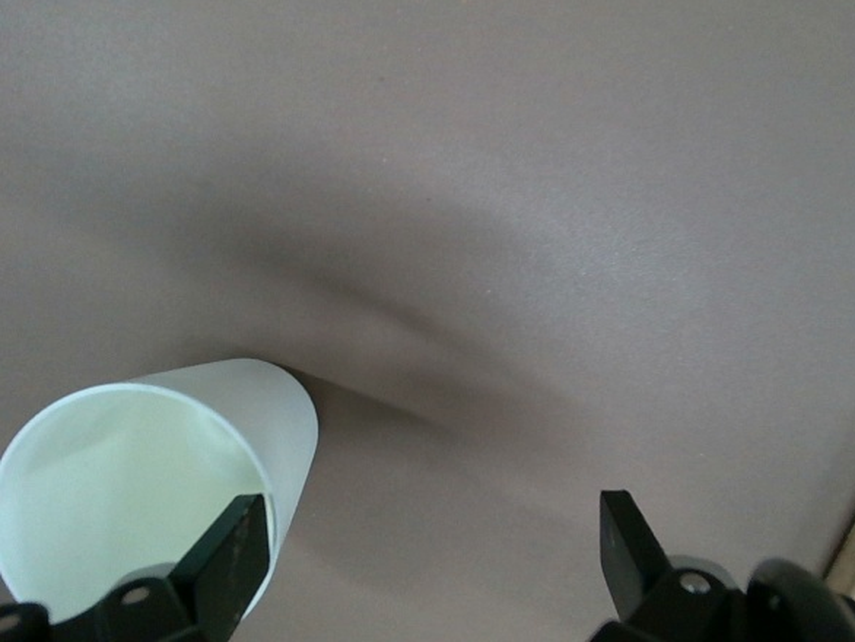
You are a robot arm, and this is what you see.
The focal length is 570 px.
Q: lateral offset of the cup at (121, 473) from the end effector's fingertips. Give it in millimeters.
Roughly 107 millimeters to the left for the cup at (121, 473).
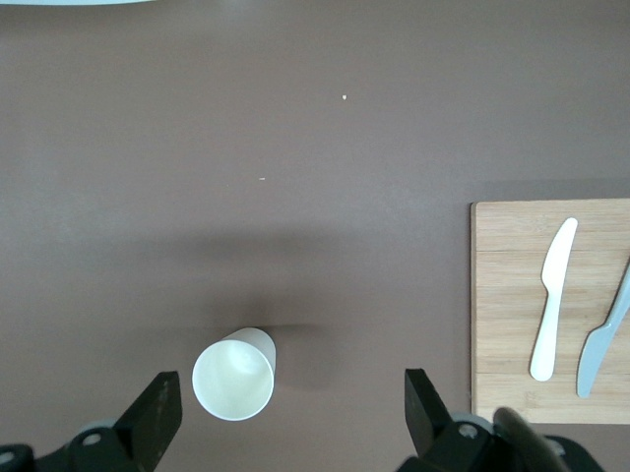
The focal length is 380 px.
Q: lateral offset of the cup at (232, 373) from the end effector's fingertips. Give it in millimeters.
Roughly 80 millimeters to the left for the cup at (232, 373).
